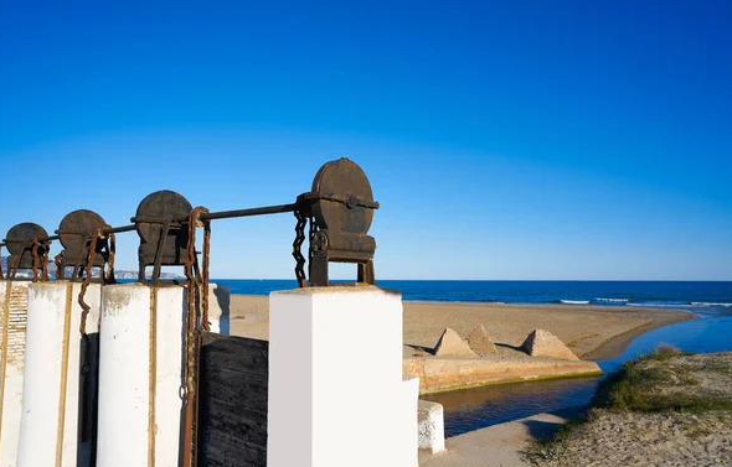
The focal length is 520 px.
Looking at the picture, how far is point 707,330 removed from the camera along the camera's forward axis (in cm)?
3929

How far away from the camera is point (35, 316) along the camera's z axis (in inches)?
199

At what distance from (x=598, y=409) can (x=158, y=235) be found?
38.9 feet

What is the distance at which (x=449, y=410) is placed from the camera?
15.3m

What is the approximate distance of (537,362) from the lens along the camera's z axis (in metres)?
19.9

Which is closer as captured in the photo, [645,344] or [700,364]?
[700,364]

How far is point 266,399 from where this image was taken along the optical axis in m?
3.15

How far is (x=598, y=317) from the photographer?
4493 centimetres

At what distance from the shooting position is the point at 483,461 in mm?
9228

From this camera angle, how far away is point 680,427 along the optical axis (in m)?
10.7

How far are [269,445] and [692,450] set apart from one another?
10.0 meters

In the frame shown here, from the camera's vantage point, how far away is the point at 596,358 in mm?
25566

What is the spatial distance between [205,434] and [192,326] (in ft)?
2.48

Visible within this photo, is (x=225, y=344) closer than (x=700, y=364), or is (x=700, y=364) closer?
(x=225, y=344)

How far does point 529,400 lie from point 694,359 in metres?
6.82

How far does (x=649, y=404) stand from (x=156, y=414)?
41.4 feet

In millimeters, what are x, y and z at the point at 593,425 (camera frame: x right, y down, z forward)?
(4985, 4212, 11447)

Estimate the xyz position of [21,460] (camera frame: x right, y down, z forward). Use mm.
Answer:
(-3211, 2118, 4862)

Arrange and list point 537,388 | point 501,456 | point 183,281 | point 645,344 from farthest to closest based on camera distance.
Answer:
point 645,344
point 537,388
point 501,456
point 183,281

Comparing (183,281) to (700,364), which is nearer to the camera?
(183,281)

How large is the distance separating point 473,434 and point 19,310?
870cm

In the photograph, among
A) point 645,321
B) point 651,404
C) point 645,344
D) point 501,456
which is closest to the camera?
point 501,456

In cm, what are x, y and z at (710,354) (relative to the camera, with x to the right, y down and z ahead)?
(1296, 458, 1969)
